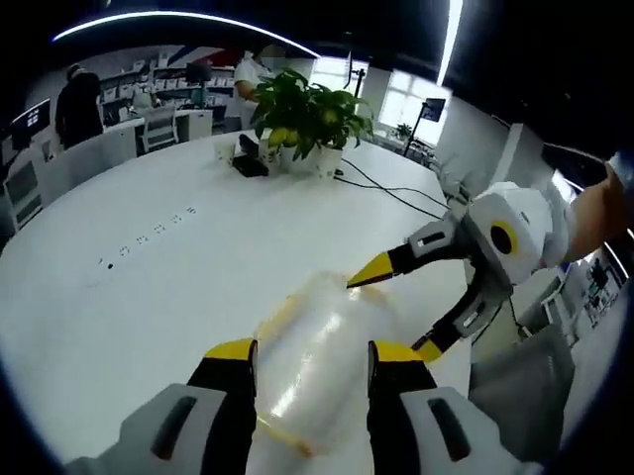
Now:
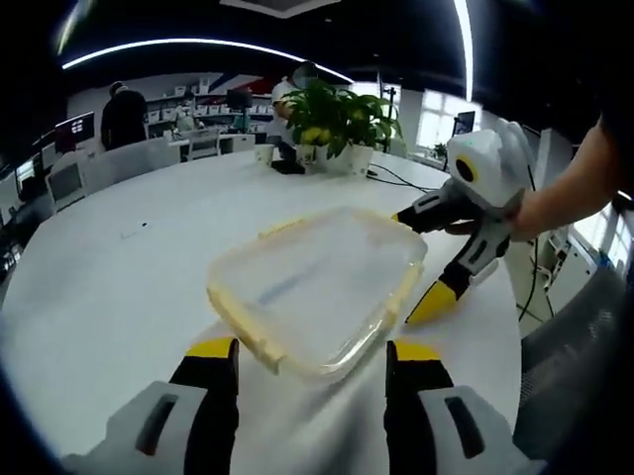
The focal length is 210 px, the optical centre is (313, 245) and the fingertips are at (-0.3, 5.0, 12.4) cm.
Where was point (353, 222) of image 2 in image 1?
[334, 288]
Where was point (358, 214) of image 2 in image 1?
[339, 280]
